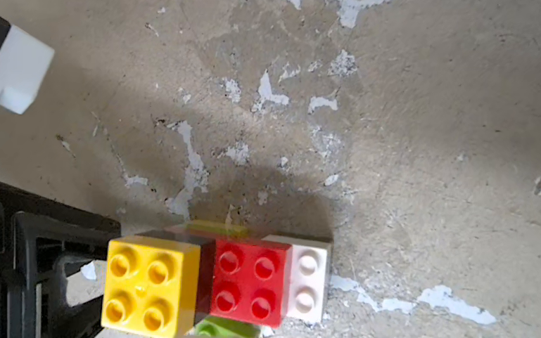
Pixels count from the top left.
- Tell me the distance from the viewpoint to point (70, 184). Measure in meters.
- 0.294 meters
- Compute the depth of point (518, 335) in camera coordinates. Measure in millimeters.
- 243 millimeters
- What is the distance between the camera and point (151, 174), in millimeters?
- 283 millimeters
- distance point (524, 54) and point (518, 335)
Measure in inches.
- 5.1 inches
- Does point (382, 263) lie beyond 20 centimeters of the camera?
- Yes
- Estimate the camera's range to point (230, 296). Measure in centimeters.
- 21.0 centimeters
